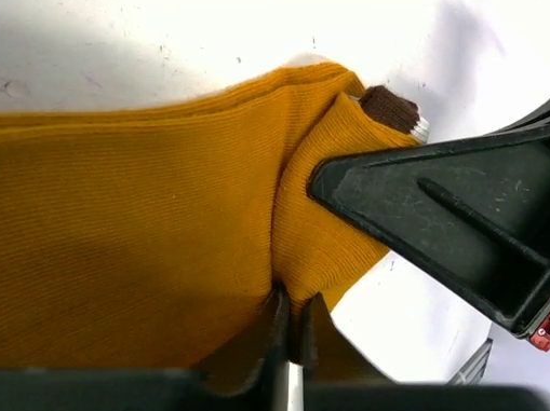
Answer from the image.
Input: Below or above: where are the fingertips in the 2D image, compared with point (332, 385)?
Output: The fingertips appear above point (332, 385) in the 2D image.
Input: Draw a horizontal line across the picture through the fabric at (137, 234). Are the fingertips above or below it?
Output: In the picture, the fingertips are below the fabric at (137, 234).
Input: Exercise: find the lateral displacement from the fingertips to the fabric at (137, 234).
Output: Looks like 3.9 centimeters left.
